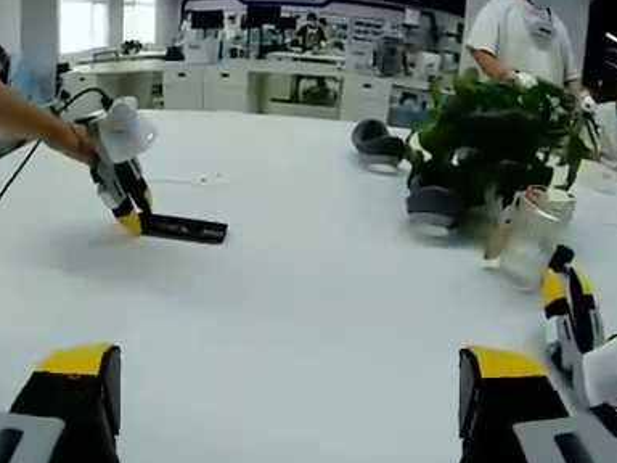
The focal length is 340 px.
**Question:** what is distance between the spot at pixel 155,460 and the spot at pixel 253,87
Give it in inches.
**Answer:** ~121.5 inches

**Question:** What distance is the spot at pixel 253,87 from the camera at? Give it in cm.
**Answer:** About 288.1 centimetres.

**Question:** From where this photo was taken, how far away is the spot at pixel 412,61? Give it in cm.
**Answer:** Estimated at 323.4 centimetres.

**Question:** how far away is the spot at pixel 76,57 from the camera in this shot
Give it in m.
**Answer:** Roughly 3.622 metres from the viewpoint.

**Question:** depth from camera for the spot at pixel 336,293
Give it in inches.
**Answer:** 16.6 inches or so.

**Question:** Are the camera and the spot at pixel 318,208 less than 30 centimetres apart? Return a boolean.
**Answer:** False

